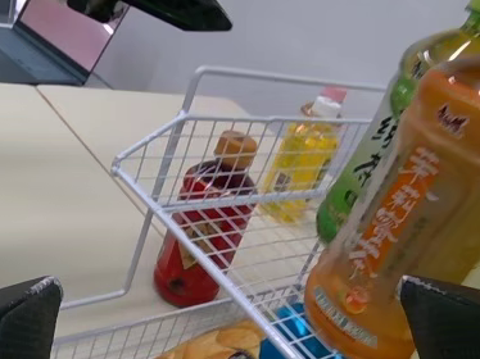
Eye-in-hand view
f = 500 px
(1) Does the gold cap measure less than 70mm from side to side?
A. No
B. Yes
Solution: B.
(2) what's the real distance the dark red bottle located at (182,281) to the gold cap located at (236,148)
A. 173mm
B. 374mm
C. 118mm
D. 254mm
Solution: C.
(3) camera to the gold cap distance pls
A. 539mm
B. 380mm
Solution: B.
